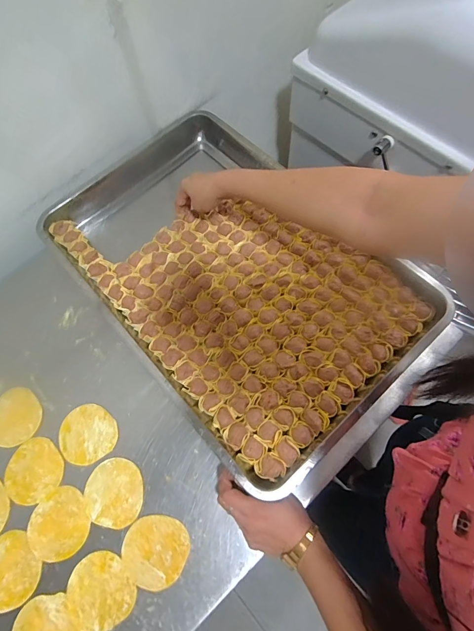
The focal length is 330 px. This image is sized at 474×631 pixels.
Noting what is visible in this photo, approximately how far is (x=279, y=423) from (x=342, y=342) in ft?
0.482

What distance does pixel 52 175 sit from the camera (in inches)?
23.07

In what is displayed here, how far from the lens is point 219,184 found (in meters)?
0.446

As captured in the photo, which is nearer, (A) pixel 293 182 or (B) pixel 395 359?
(A) pixel 293 182

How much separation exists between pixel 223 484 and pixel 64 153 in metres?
0.592

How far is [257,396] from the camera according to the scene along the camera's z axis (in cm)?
46.1

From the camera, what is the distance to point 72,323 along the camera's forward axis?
1.811ft

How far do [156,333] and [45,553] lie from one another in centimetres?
31.7

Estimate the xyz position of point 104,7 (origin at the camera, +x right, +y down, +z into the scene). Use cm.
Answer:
(-18.7, -43.7, 46.9)

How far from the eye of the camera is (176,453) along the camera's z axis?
467mm

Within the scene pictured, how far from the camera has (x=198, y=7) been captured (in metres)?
0.540

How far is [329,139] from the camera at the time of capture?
69.2 cm

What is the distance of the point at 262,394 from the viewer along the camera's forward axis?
461mm

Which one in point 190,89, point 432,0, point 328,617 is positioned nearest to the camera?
point 328,617

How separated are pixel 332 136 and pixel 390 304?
1.312ft

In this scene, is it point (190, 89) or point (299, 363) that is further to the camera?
point (190, 89)

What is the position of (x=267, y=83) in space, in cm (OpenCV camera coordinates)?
(6.7, -51.3, 72.9)

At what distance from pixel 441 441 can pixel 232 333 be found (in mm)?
288

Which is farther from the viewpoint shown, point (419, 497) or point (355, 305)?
point (355, 305)

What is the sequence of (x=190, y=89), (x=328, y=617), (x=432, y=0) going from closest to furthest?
(x=328, y=617) → (x=432, y=0) → (x=190, y=89)

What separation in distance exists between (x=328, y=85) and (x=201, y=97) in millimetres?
242

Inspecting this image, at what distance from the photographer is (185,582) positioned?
412mm

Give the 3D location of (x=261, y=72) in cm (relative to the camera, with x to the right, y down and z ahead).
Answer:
(5.2, -51.6, 70.0)
